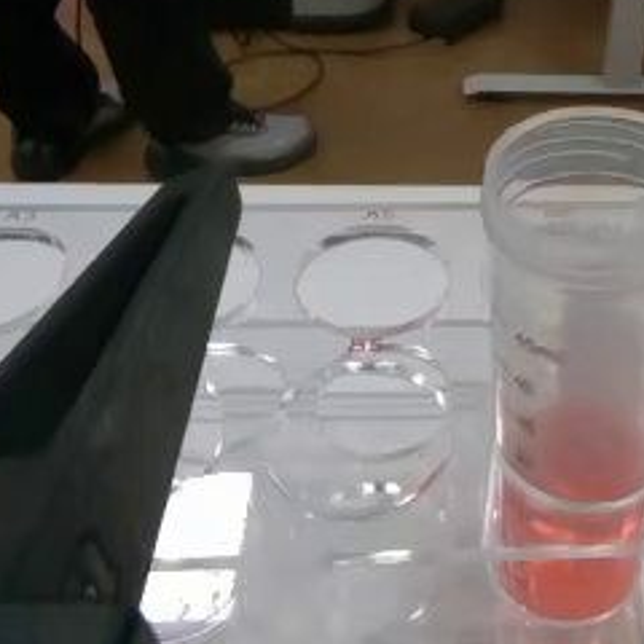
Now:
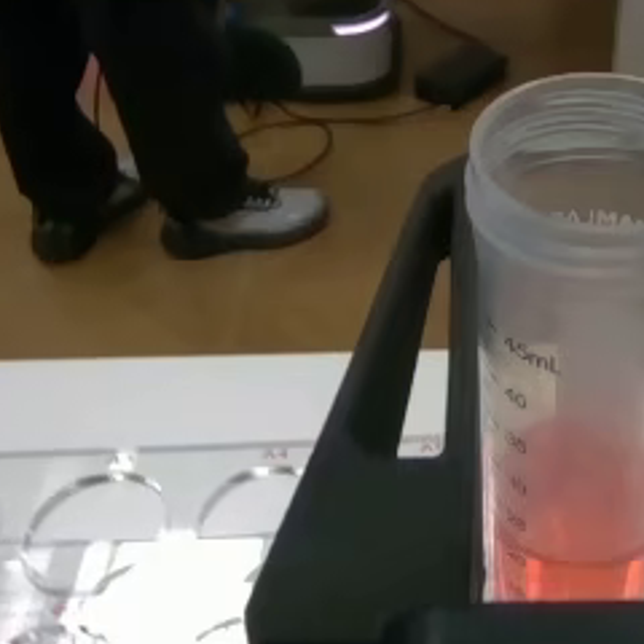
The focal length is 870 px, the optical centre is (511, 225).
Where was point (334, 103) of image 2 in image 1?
[326, 33]
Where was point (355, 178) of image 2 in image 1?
[345, 108]
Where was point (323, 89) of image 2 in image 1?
[315, 19]
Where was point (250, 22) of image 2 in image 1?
out of view
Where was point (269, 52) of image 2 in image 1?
out of view
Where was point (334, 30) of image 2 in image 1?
out of view
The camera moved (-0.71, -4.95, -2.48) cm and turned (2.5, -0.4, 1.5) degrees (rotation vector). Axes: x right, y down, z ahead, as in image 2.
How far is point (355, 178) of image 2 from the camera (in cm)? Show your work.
In image 1: (345, 108)
Lens distortion: small
Without the rotation = (345, 108) rotated by (-2.5, 0.4, -1.5) degrees = (350, 151)
Disparity in y = 151 − 178 = -27 px
Pixels from centre = 151 − 225 = -74 px
Depth = (focal length × move down − pixels from centre × move ahead) ÷ disparity = (870 × (-4.95) − (-74) × (-2.48)) ÷ (-27) = (-4306.5 − 183.52) ÷ (-27) = -4490.02 ÷ (-27) = 166.3 cm
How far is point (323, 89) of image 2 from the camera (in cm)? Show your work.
In image 1: (315, 19)
Lens distortion: small
Without the rotation = (315, 19) rotated by (-2.5, 0.4, -1.5) degrees = (318, 64)
Disparity in y = 64 − 89 = -25 px
Pixels from centre = 64 − 225 = -161 px
Depth = (focal length × move down − pixels from centre × move ahead) ÷ disparity = (870 × (-4.95) − (-161) × (-2.48)) ÷ (-25) = (-4306.5 − 399.28) ÷ (-25) = -4705.78 ÷ (-25) = 188.2 cm
